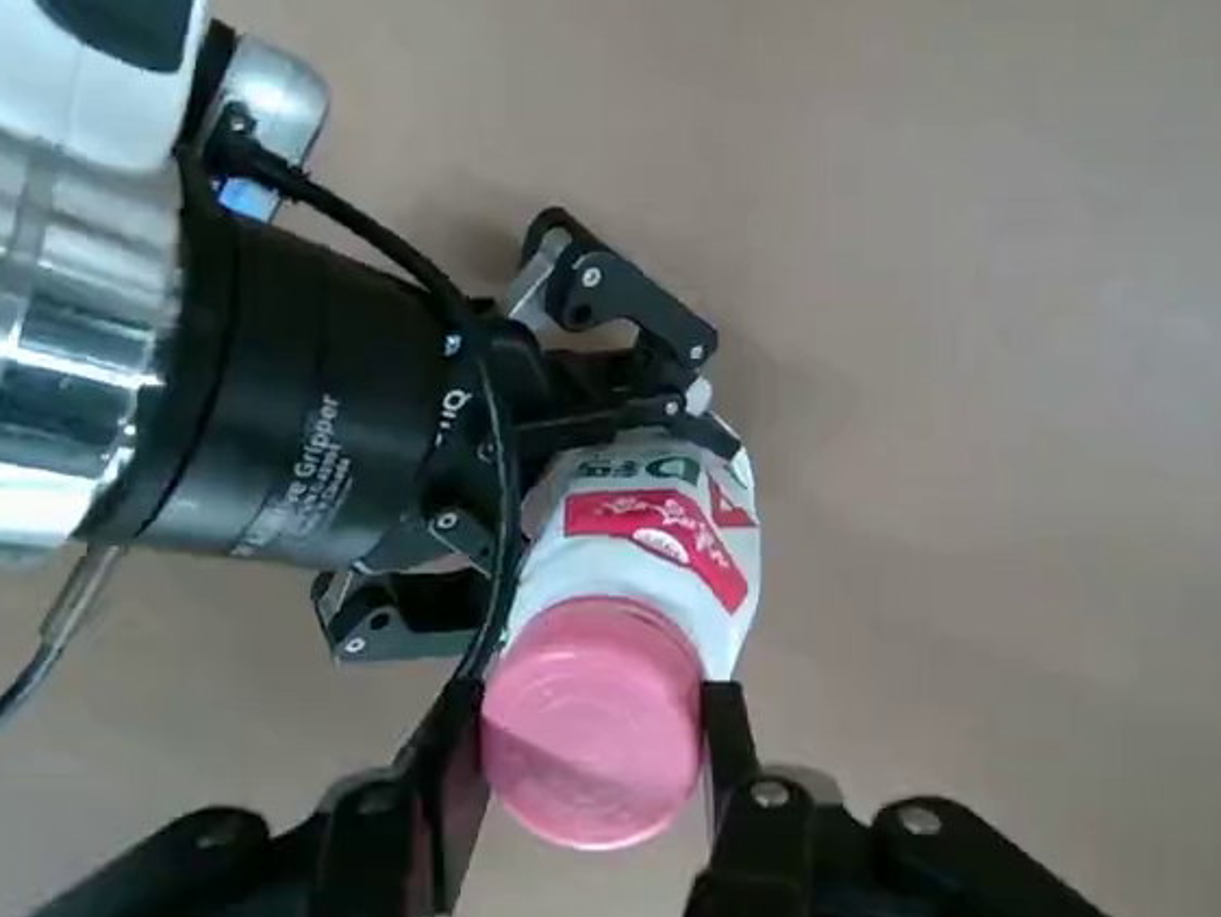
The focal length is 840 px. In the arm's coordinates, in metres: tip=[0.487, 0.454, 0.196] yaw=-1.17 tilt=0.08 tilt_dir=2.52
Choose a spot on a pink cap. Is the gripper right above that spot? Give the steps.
Pink cap: pixel (587, 750)
Going straight down, the gripper lands at: (599, 715)
Offset right in the image: about 0.000 m
Offset up in the image: about 0.003 m
Image right, in the arm's axes = (cos(yaw), sin(yaw)) = (cos(-1.17), sin(-1.17)) = (0.390, -0.921)
Image up, in the arm's axes = (-sin(yaw), cos(yaw)) = (0.921, 0.390)
Move = offset right * image right + offset up * image up = 0.000 * (0.390, -0.921) + 0.003 * (0.921, 0.390) = (0.003, 0.001) m
New position = tip + move = (0.487, 0.454) + (0.003, 0.001) = (0.490, 0.455) m
Length of the move = sqrt(0.003^2 + 0.001^2) = 0.003 m
Lined up (within 0.02 m)? 0.003 < 0.02, so yes
